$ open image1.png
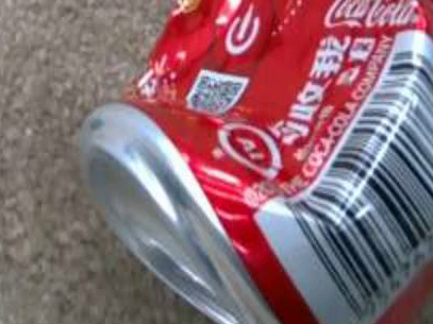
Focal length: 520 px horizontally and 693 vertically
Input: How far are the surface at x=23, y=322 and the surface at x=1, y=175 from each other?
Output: 27 mm.
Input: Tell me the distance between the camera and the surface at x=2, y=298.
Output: 121 mm.
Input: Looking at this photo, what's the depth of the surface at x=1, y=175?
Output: 125 mm.
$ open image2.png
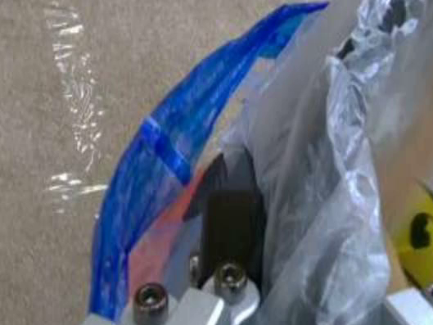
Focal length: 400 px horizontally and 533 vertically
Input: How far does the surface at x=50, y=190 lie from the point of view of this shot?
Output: 415 mm.
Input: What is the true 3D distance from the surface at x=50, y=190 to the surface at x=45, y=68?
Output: 109 mm.
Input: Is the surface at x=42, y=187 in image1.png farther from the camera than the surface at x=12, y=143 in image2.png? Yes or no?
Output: No.
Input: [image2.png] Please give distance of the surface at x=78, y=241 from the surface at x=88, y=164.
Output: 66 mm.
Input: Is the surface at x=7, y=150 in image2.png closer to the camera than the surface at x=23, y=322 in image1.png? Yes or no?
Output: No.
